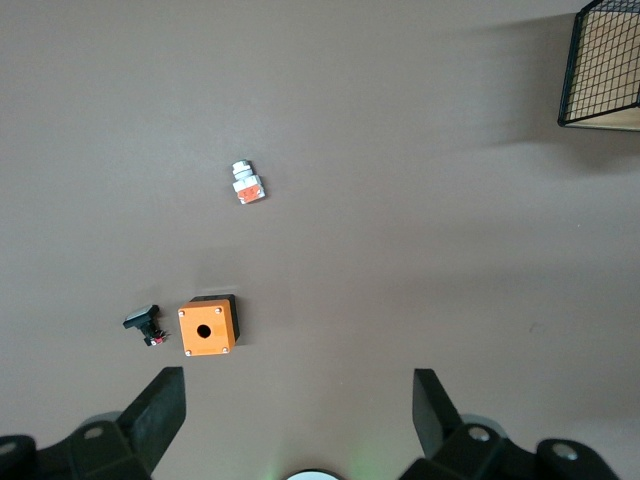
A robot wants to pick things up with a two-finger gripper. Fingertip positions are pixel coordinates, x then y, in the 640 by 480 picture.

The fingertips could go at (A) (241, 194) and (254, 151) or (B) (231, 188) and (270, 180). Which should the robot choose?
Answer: B

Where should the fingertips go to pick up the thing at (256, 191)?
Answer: [[232, 188], [265, 174]]

